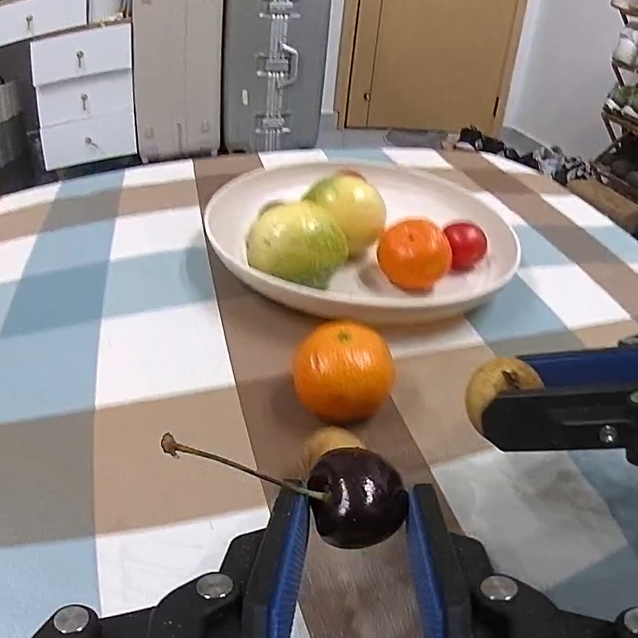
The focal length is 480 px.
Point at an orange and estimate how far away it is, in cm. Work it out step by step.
Pixel: (341, 367)
Edge pixels: (338, 321), (348, 421)
Apparent size = sqrt((348 - 338)**2 + (421 - 321)**2) = 100 px
Real size ~ 3.9 cm
Distance from the camera = focal length * real size / apparent size = 480 * 3.9 / 100 = 18.7 cm
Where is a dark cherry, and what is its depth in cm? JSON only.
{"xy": [363, 507], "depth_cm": 11.1}
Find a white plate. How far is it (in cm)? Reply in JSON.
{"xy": [449, 207], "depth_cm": 34.0}
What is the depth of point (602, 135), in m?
1.700
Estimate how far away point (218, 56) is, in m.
1.256
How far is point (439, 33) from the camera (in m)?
1.825
